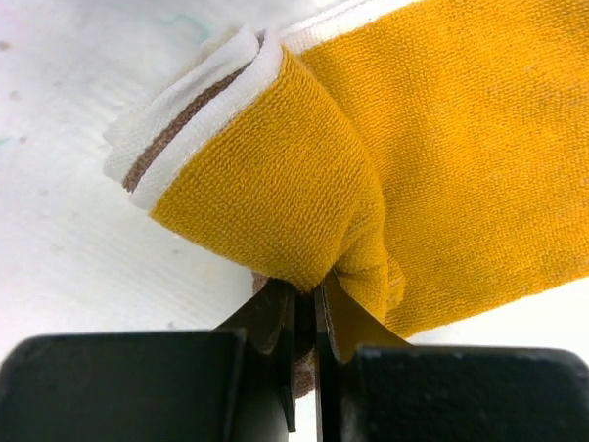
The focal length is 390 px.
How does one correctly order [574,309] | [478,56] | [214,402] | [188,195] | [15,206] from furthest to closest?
[574,309], [15,206], [478,56], [188,195], [214,402]

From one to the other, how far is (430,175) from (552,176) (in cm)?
4.8

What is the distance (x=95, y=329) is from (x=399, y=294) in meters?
0.13

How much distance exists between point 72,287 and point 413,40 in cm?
16.6

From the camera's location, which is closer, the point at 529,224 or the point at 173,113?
the point at 173,113

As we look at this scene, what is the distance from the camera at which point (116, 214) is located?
0.15m

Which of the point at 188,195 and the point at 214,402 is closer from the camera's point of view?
the point at 214,402

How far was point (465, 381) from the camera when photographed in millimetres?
31

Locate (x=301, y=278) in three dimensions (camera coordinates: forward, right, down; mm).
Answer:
(112, 2, 17)

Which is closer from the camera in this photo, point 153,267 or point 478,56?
point 478,56

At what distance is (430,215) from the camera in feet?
0.48

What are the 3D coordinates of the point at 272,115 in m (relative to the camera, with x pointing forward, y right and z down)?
(0.104, -0.006, -0.028)

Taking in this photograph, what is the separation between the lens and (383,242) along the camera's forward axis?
0.14 m

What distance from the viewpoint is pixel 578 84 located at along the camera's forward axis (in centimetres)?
13.2

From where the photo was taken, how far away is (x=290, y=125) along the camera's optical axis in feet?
0.35

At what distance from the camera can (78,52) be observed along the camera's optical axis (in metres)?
0.14

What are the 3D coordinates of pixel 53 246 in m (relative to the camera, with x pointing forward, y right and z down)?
(0.159, -0.098, 0.011)

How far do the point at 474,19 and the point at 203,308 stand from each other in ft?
0.50

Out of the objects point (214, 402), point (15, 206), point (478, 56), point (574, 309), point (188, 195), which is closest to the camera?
point (214, 402)

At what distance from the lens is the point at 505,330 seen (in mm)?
178

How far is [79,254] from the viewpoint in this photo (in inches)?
6.33

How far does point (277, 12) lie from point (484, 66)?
0.245 feet

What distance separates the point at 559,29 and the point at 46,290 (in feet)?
0.73
